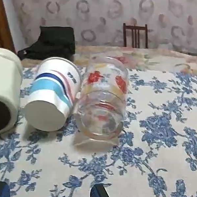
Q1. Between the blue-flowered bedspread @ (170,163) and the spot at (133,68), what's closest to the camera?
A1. blue-flowered bedspread @ (170,163)

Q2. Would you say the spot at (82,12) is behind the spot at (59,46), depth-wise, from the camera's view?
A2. Yes

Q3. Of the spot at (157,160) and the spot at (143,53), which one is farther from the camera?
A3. spot at (143,53)

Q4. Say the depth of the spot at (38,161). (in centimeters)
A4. 20.2

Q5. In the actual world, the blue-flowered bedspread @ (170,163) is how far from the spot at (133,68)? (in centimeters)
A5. 94.8

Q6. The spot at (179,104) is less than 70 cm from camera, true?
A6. Yes

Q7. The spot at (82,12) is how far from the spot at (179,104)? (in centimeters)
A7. 191.3

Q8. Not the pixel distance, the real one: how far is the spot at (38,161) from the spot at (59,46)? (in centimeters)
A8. 110.3

